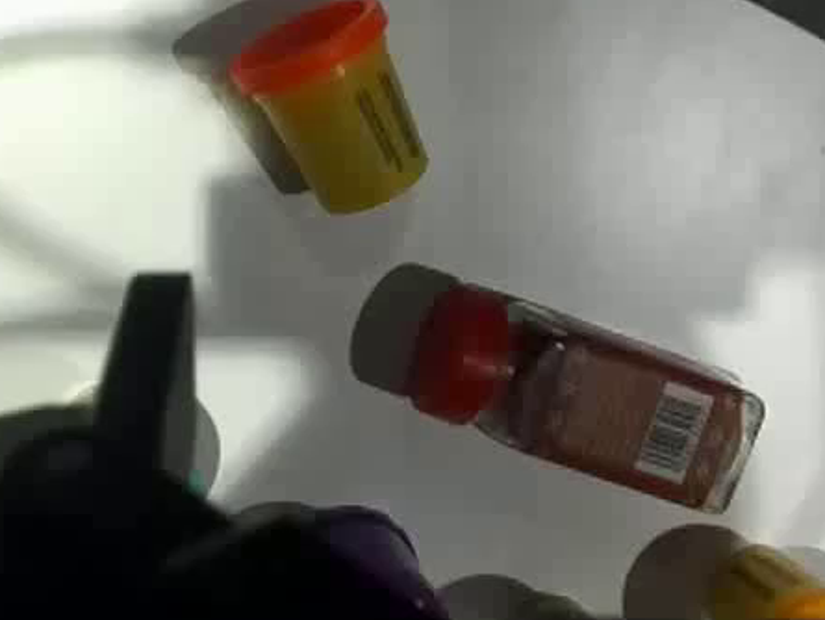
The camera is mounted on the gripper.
How broad is the bottle at <568, 390>? In millimetres, please. Digits only.
45
Estimate how far from the lens the bottle at <568, 390> is. In millimetres, please. Digits only.
432
The bottle at <568, 390>, length end to end? In millimetres, please. Digits only.
114
